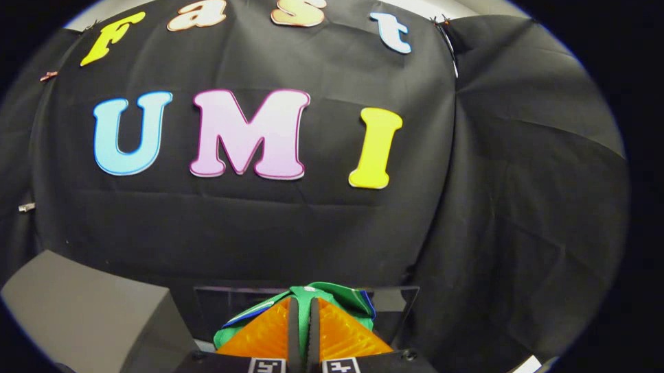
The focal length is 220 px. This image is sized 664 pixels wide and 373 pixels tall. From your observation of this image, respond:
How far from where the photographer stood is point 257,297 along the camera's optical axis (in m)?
0.30

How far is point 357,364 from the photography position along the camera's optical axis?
54mm

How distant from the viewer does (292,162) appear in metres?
0.70

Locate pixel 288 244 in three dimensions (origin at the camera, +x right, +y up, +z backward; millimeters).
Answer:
(-148, -227, -735)

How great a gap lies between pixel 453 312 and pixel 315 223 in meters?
0.70

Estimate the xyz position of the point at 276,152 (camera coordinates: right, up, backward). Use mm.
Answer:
(-170, 124, -679)

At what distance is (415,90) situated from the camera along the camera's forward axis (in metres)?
0.79

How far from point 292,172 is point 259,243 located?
0.30 meters

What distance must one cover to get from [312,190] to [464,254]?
64.1 centimetres

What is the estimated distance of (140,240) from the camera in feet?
1.86

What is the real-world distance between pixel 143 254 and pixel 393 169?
101.0 cm

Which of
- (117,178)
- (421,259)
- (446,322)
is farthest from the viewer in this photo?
(421,259)

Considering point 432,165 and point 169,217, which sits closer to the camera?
point 169,217

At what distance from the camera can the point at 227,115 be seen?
0.61m

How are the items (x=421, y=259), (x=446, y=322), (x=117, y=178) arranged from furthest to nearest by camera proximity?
(x=421, y=259)
(x=446, y=322)
(x=117, y=178)

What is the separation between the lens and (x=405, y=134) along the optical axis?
802 millimetres

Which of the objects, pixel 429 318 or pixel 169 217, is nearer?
pixel 169 217

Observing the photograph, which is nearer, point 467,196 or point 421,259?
point 467,196

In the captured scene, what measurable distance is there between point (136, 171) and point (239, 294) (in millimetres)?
618

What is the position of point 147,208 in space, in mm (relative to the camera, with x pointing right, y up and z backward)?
(-615, -67, -569)

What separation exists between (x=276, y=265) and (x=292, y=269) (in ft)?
0.21

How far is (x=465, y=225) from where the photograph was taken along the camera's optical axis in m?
0.75

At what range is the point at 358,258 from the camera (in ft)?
2.69
